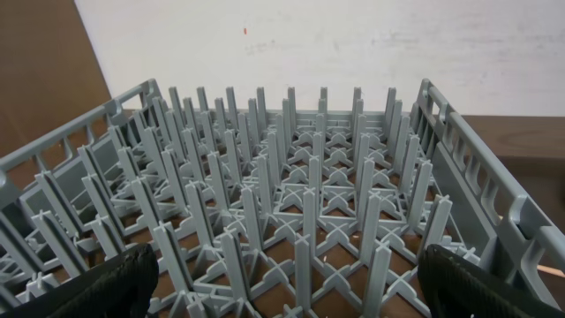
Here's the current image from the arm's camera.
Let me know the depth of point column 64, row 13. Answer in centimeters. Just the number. 54.8
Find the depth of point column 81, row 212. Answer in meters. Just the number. 0.356
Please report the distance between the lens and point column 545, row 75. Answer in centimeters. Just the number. 51.9
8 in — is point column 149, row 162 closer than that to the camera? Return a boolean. false
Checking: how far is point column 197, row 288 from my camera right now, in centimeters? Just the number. 25.2
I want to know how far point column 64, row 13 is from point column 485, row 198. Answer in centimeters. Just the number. 74.5
